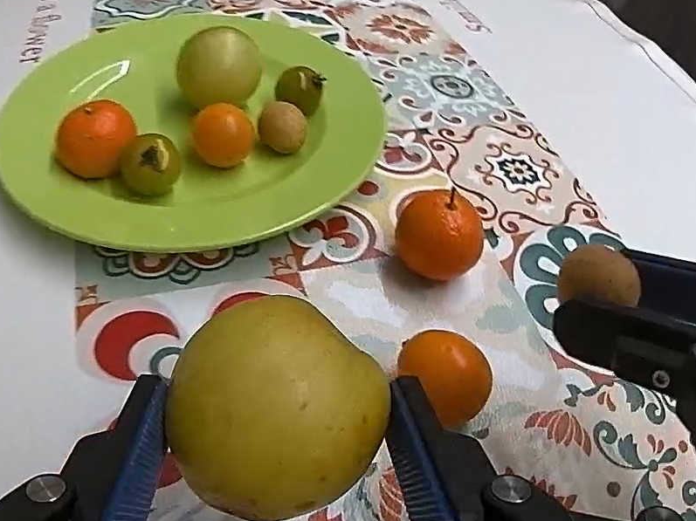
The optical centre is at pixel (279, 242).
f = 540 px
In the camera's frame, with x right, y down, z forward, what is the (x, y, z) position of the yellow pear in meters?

0.000, 0.030, 0.099

